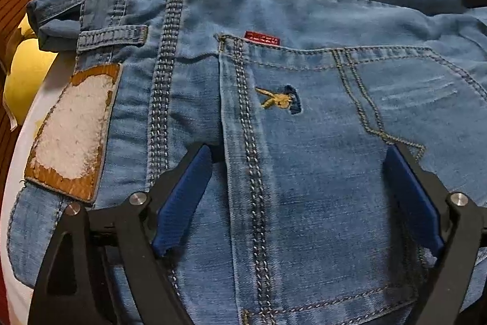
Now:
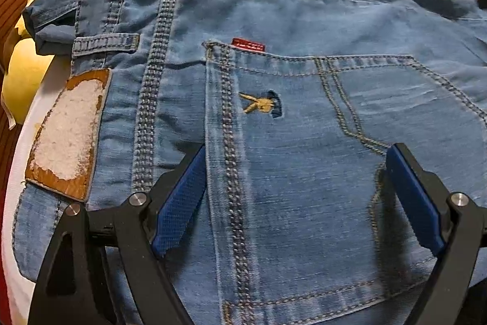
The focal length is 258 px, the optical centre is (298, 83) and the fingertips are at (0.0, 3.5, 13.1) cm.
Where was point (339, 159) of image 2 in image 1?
[360, 158]
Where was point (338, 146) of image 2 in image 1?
[359, 144]
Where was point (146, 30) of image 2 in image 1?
[155, 22]
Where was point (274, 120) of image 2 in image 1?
[293, 117]
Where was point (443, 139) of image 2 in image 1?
[462, 134]
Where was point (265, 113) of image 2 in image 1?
[283, 110]
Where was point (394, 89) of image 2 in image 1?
[414, 82]
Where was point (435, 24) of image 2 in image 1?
[447, 21]
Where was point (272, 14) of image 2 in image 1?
[285, 9]
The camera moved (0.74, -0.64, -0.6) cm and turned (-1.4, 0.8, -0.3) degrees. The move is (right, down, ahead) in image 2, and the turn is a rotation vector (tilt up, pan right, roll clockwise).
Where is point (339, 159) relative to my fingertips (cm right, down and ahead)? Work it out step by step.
Match in image 1: (360, 158)
Lens distortion: too large to triangulate
Depth by eye ≈ 11.3 cm
Right of the camera ≈ 1.9 cm
Down from the camera ≈ 3.5 cm
From the fingertips = (right, down, depth) - fingertips = (1.9, 3.5, 11.3) - (0.0, 3.5, 13.1) = (1.9, 0.0, -1.8) cm
Between the fingers? yes
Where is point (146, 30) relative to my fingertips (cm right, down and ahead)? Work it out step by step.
Match in image 1: (155, 22)
Lens distortion: large, but it has little effect on this depth
Corrected for the turn = (155, 22) rotated by (1.4, -0.8, 0.3) degrees = (150, 14)
Parallax in y = 14 - 30 = -16 px
Pixels from centre = 14 - 83 = -69 px
Depth = (focal length * move down - pixels from centre * move ahead) / parallax = (258 * (-0.64) - (-69) * (-0.6)) / (-16) = (-165.12 - 41.4) / (-16) = -206.52 / (-16) = 12.9 cm
Right of the camera ≈ -8.8 cm
Down from the camera ≈ -3.1 cm
From the fingertips = (right, down, depth) - fingertips = (-8.8, -3.1, 12.9) - (0.0, 3.5, 13.1) = (-8.8, -6.6, -0.2) cm
Between the fingers? no
